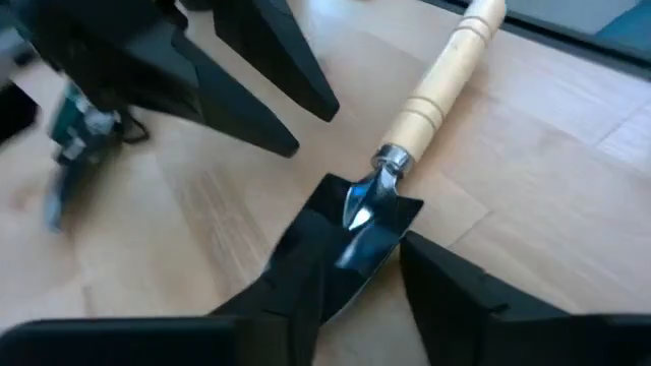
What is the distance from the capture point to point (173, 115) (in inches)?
4.88

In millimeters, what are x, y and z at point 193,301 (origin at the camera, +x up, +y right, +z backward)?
(-42, -49, -120)

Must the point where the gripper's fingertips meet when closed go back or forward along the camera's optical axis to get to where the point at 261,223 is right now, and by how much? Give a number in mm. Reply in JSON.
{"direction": "forward", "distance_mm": 24}

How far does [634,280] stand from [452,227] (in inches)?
1.92

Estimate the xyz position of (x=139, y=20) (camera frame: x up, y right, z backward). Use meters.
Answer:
(0.049, -0.056, -0.096)

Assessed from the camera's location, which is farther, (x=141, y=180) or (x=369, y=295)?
(x=141, y=180)

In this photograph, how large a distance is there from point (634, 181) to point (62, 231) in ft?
0.784

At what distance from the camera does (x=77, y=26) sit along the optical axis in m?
0.090

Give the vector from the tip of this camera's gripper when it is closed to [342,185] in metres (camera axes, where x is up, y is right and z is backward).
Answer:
(0.019, -0.005, -0.006)

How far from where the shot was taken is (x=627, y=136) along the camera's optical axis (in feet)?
0.377

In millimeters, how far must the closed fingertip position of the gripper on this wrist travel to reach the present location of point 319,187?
25

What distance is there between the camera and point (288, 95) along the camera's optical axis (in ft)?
0.431

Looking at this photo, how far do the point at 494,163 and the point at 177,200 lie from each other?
13.8 cm

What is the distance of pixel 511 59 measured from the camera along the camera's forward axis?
0.154 m

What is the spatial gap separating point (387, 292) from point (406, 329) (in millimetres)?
13

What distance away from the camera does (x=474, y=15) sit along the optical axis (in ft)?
0.454

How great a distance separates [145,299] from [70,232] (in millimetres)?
69

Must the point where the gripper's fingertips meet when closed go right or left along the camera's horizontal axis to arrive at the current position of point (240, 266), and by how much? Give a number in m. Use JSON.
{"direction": "left", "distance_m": 0.043}

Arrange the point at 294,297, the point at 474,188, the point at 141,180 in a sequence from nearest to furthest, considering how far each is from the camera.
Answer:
the point at 294,297 → the point at 474,188 → the point at 141,180

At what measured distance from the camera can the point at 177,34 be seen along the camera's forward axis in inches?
3.94

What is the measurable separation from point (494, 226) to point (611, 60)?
97mm

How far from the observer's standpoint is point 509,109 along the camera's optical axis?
13.6cm

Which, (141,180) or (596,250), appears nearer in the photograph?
(596,250)

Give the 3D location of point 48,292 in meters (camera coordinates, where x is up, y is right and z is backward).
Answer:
(-0.046, -0.121, -0.141)

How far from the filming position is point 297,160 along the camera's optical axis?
152mm

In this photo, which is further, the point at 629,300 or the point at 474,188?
the point at 474,188

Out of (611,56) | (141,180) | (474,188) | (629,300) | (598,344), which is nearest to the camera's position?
(598,344)
